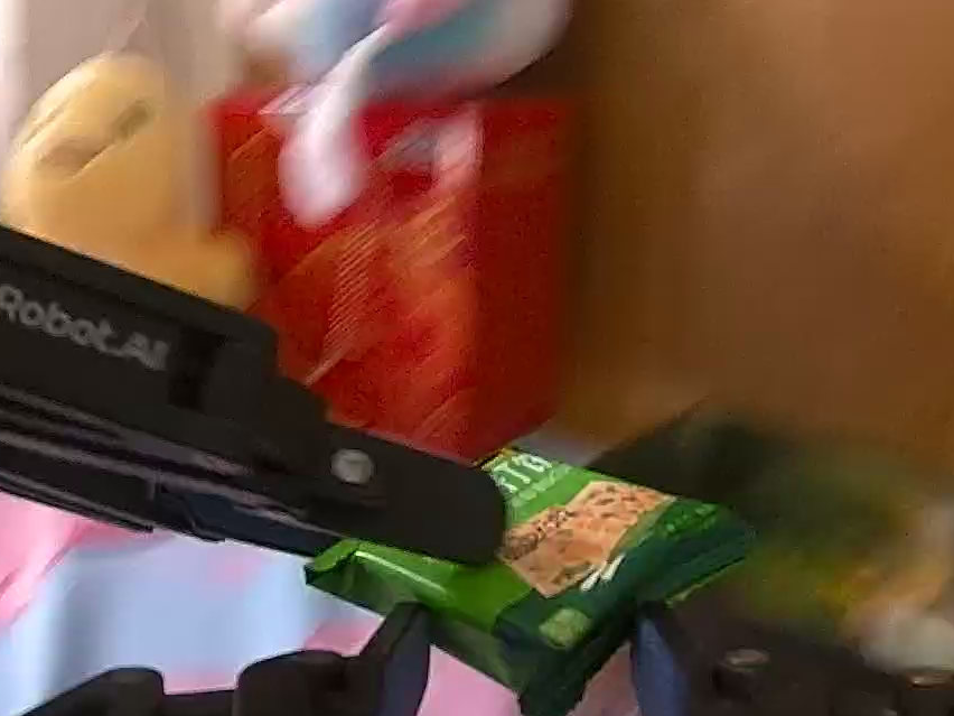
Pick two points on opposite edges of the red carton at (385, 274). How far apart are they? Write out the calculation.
Actual size: about 18.9 cm
Opposite edges: (257, 272), (566, 278)
Size in pixels = sqrt((566 - 257)^2 + (278 - 272)^2) = 309 px
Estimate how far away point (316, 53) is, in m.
0.405
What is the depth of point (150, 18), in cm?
66.4
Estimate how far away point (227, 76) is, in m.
0.657
